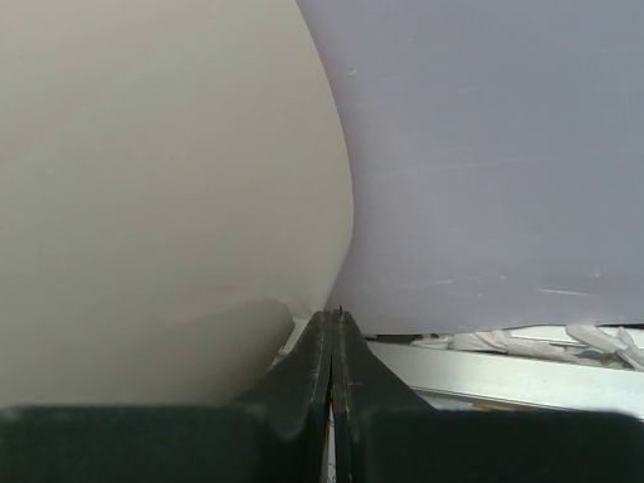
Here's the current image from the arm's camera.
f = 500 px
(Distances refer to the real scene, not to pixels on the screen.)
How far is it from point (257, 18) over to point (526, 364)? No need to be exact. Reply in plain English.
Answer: I'd say 0.17 m.
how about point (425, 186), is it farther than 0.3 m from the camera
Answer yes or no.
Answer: No
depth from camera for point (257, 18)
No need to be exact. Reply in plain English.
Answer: It's about 0.15 m away.
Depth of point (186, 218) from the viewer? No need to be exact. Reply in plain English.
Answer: Maybe 0.14 m.
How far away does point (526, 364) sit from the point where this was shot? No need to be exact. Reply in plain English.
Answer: I'd say 0.20 m.
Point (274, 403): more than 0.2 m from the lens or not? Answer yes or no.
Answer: No
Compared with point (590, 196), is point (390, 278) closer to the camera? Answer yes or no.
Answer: No
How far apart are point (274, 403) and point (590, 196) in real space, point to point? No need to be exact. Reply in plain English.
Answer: Around 0.14 m, point to point.
